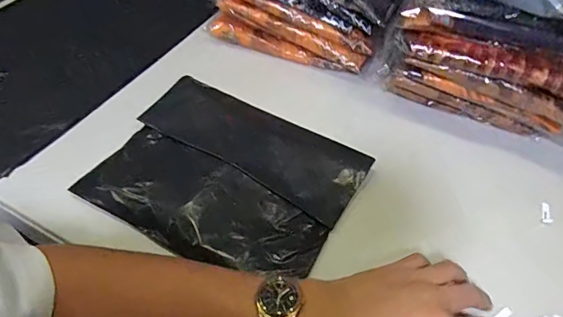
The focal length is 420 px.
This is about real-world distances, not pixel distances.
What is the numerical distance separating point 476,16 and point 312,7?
22.6cm

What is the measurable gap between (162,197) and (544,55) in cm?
44.7

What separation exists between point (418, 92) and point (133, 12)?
54.7 centimetres

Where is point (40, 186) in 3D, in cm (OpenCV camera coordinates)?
(-26.9, 3.2, 47.0)

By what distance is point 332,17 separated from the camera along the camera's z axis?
1.944ft

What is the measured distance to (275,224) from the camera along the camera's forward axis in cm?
45.4

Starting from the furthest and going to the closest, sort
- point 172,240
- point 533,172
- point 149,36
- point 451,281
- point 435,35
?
point 149,36 → point 533,172 → point 435,35 → point 172,240 → point 451,281

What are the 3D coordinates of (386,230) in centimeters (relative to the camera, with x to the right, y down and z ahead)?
(15.9, 10.9, 63.6)

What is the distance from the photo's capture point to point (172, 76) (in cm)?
60.4

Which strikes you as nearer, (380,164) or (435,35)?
(435,35)

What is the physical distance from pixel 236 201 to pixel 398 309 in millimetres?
204

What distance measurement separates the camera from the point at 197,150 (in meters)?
0.494

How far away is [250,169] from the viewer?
484 mm

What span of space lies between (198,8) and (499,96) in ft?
1.806

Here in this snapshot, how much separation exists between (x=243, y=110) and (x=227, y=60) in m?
0.152

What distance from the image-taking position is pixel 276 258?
1.416ft

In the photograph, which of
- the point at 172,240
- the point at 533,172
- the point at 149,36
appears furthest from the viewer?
the point at 149,36

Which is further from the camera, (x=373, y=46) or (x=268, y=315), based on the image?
(x=373, y=46)

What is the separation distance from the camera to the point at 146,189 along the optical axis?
465 millimetres

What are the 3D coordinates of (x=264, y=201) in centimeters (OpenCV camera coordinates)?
(-1.8, 4.8, 46.5)

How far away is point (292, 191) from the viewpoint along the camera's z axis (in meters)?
0.478

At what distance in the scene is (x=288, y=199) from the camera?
0.473 metres

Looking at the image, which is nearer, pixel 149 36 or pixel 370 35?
pixel 370 35
